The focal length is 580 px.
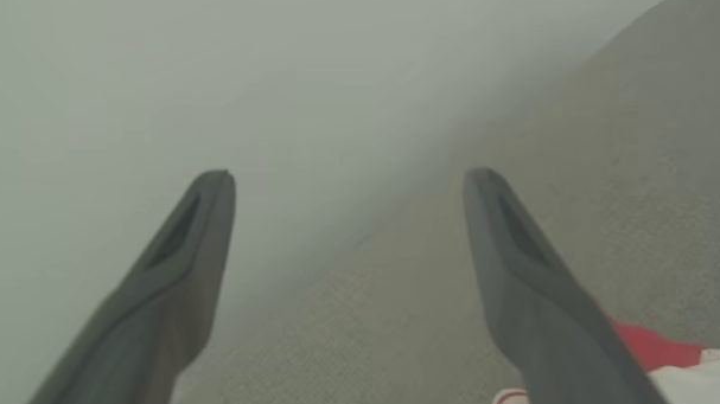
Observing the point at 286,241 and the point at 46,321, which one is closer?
the point at 46,321

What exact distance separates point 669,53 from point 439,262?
31.7cm

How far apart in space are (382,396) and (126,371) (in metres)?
0.31

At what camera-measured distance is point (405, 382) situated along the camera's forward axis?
0.36 meters

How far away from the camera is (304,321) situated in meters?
0.44

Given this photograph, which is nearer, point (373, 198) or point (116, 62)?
point (116, 62)

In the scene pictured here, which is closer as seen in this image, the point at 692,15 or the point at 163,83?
the point at 163,83

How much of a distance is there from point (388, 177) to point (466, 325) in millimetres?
305

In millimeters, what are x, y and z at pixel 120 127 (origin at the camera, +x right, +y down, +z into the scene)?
(-195, -61, 467)

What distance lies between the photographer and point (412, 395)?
1.172 ft

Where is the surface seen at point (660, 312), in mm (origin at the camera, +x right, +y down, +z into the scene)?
(176, 65, 344)

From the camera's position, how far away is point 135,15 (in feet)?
1.43

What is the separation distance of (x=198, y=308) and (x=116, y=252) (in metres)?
0.47

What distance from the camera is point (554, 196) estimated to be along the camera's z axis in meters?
0.44

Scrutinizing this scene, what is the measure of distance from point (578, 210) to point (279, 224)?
30.3 cm

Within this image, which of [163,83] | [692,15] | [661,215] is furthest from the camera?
[692,15]

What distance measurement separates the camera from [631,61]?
0.55 metres

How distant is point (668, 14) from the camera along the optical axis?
1.899 ft

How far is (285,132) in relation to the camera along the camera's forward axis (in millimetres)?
558

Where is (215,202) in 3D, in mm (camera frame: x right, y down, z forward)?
(-24, 0, 97)

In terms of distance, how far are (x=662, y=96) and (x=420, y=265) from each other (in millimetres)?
263

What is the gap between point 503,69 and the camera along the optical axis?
69.3 centimetres

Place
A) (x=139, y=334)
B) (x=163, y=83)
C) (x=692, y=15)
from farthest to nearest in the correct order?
(x=692, y=15) → (x=163, y=83) → (x=139, y=334)
